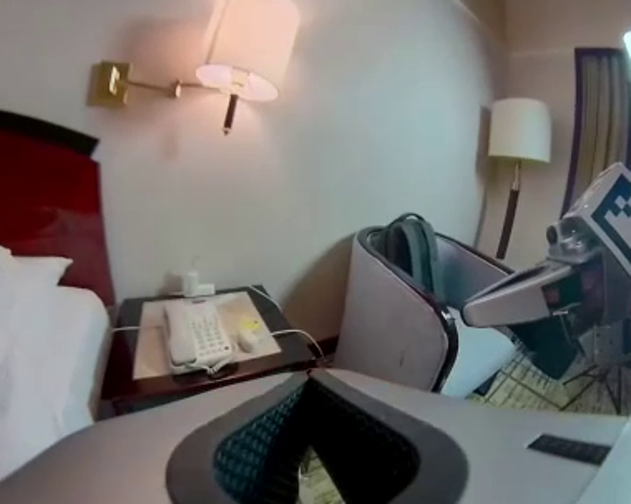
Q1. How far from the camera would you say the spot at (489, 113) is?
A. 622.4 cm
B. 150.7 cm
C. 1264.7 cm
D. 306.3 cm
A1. B.

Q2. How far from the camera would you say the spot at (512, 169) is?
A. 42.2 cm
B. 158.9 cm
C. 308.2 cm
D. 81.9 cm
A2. B.

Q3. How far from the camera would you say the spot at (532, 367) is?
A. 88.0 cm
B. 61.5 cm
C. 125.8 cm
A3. C.

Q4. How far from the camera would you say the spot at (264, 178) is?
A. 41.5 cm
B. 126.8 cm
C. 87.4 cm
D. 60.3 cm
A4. C.

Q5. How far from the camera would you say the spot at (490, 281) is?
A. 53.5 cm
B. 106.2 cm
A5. B.

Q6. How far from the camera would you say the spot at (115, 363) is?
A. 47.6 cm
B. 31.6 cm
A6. A.

